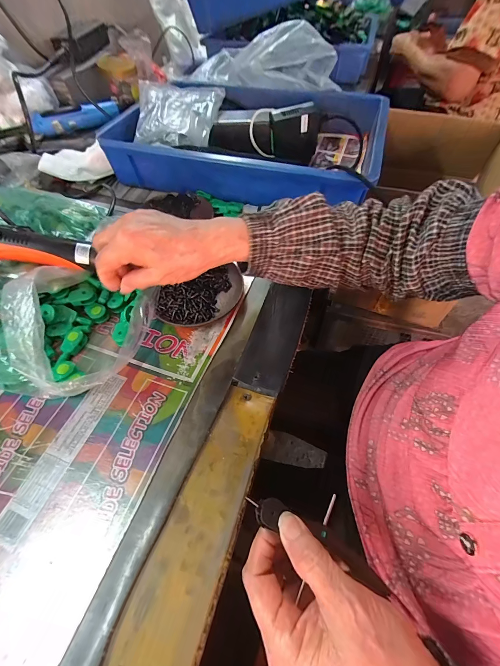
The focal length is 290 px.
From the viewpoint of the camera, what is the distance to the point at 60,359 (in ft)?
0.993

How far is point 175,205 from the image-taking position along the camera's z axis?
446mm

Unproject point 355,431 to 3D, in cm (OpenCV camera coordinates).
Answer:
(13.1, 12.2, 35.8)

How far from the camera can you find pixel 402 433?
282mm

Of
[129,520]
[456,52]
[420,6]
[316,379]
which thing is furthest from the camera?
[420,6]

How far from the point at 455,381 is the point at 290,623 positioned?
20.3 cm

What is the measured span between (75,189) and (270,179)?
36.5cm

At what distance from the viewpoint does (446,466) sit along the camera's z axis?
214 millimetres

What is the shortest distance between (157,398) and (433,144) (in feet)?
3.281

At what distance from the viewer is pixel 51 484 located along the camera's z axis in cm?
24.7

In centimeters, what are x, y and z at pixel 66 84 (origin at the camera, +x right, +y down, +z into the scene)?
(-36.5, -49.3, 57.1)

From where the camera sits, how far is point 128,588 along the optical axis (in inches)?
7.98

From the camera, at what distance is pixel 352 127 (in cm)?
52.7

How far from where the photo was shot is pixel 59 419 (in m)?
0.278

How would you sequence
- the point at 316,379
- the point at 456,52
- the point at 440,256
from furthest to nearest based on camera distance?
1. the point at 456,52
2. the point at 316,379
3. the point at 440,256

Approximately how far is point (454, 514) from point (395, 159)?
0.971 meters

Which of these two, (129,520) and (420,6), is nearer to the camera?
(129,520)

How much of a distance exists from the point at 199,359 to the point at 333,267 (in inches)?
6.64

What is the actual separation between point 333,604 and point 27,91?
2.734 feet

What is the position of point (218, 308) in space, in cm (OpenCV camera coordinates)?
(-3.7, -2.9, 33.7)

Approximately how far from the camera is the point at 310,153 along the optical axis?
536mm

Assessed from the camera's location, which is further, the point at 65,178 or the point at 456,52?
the point at 456,52

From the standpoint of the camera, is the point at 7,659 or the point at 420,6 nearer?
the point at 7,659
